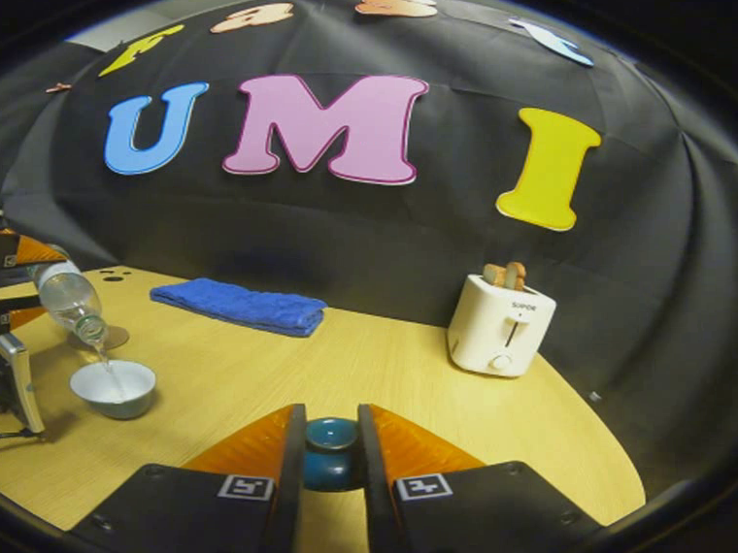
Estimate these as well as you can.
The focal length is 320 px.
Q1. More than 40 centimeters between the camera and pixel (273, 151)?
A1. Yes

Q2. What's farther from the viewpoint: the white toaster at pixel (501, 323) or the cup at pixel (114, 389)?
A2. The white toaster sits farther back.

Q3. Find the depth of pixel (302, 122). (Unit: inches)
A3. I'd say 21.5 inches.

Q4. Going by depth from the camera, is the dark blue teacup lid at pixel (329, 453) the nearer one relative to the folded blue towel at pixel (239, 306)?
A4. Yes

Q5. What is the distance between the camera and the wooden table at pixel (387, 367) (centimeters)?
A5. The depth is 44.8 centimeters.

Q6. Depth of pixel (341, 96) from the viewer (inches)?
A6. Approximately 20.8 inches.

